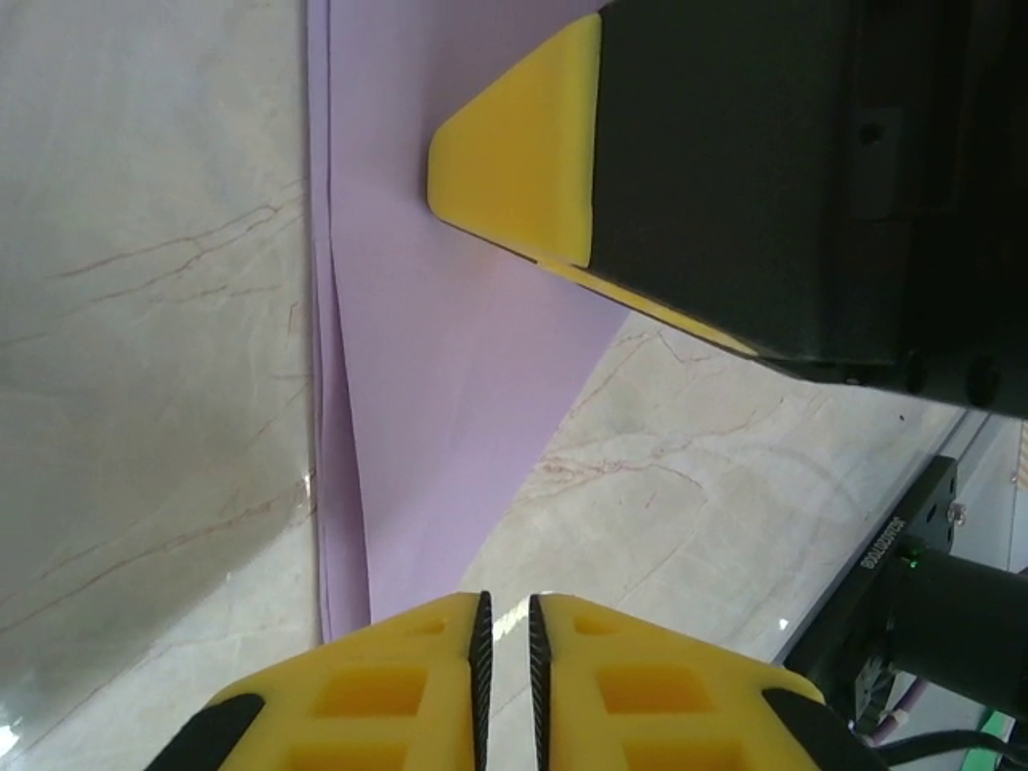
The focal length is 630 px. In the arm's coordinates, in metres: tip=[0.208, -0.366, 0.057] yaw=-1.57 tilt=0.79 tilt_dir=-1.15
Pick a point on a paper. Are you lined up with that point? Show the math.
Paper: at (473, 349)
Where the gripper would land if it went straight down: (371, 548)
Error right in the picture ≈ 0.024 m
Error up in the picture ≈ 0.036 m
Picture right, in the arm's axes = (cos(yaw), sin(yaw)) = (cos(-1.57), sin(-1.57)) = (0.001, -1.000)
Picture up, in the arm's axes = (-sin(yaw), cos(yaw)) = (1.000, 0.001)
Move = error right * picture right + error up * picture up = 0.024 * (0.001, -1.000) + 0.036 * (1.000, 0.001) = (0.036, -0.024) m
Target = tip + move = (0.208, -0.366) + (0.036, -0.024) = (0.244, -0.390) m
Distance to move = sqrt(0.036^2 + (-0.024)^2) = 0.043 m
Lined up (within 0.02 m)? 0.043 >= 0.02, so no
